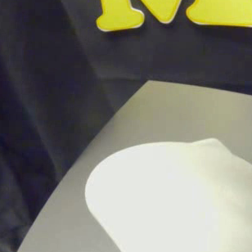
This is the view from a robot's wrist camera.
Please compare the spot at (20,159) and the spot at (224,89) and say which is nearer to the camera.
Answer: The spot at (20,159) is closer to the camera.
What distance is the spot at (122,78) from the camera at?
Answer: That's 65.5 centimeters.
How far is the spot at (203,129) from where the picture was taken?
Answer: 23.0 centimeters from the camera.
